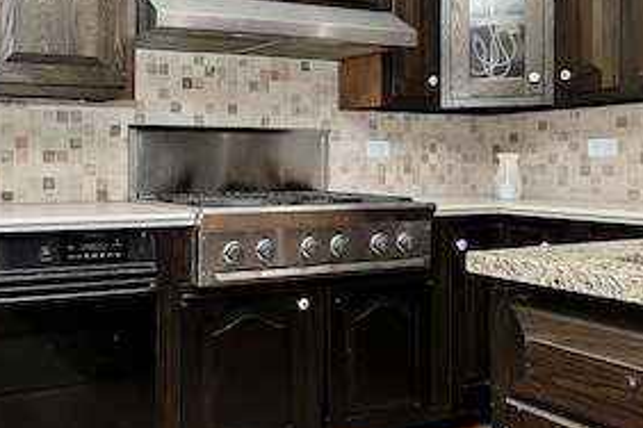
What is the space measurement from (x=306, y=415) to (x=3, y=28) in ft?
5.31

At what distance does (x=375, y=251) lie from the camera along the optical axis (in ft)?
8.58

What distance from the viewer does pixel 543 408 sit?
106 centimetres

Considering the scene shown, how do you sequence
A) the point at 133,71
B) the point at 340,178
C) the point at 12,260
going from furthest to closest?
the point at 340,178
the point at 133,71
the point at 12,260

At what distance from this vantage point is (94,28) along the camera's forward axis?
230 centimetres

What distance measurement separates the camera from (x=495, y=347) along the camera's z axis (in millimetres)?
1139

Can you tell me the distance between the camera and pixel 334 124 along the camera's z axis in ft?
10.6

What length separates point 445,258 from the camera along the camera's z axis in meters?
2.86

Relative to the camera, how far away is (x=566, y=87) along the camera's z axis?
3.06 meters

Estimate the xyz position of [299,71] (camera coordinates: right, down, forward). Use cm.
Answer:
(-10, -61, 313)

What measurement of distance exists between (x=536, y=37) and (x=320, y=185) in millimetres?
1045

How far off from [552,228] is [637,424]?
1.93 meters

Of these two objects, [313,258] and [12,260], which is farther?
[313,258]

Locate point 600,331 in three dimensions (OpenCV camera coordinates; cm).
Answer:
(34, 14, 99)

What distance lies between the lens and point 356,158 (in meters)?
3.32

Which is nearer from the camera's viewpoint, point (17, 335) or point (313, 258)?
point (17, 335)

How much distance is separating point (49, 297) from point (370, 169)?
1749 millimetres

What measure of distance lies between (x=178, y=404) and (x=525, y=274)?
1.49 meters

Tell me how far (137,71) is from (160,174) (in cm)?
41

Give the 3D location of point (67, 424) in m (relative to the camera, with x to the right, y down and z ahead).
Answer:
(-0.74, 0.61, 2.05)

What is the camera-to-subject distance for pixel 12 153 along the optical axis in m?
2.47

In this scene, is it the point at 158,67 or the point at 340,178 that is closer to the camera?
the point at 158,67

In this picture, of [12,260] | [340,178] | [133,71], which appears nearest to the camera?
[12,260]
